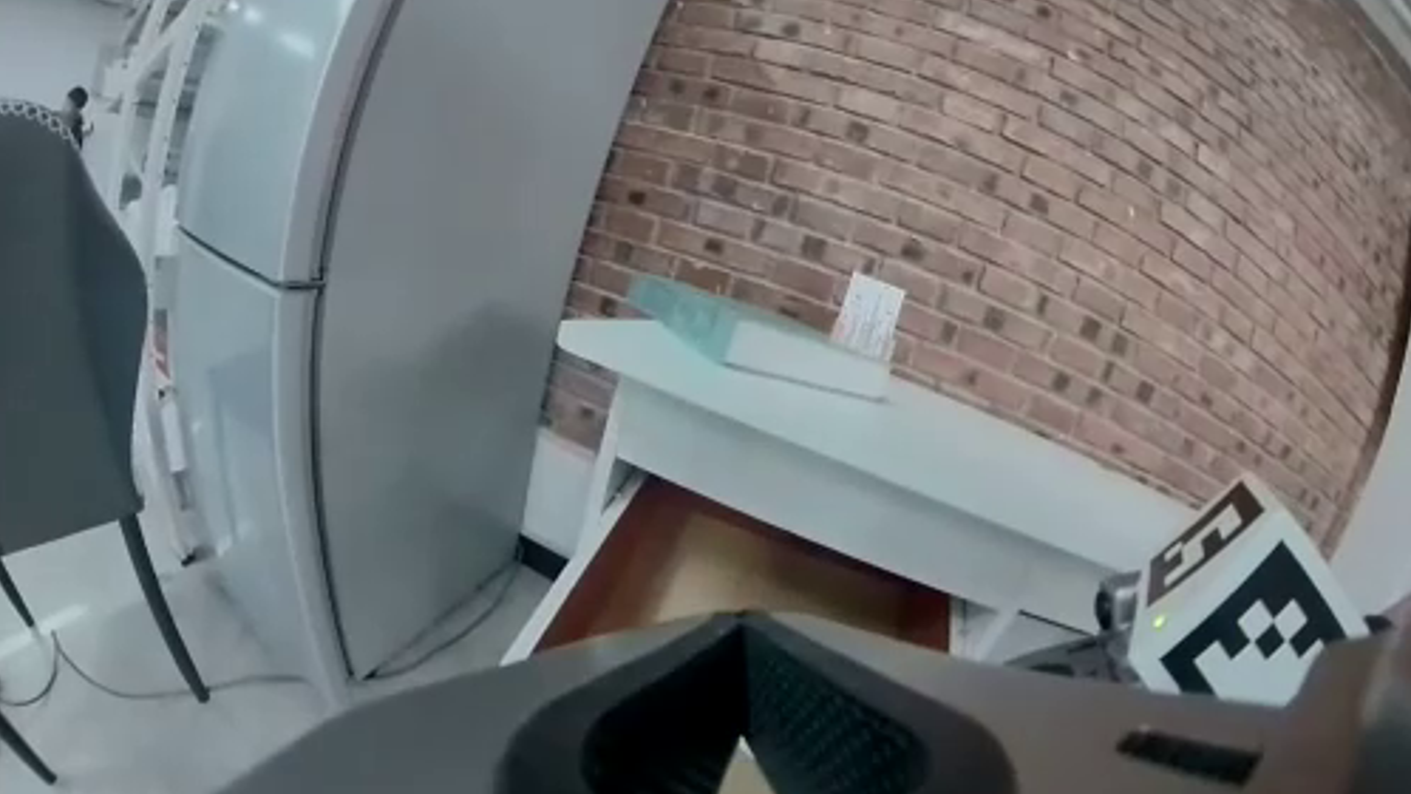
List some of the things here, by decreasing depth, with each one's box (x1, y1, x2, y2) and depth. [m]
white label card: [833, 272, 904, 360]; 0.642 m
white desk with drawer: [504, 320, 1190, 661]; 0.201 m

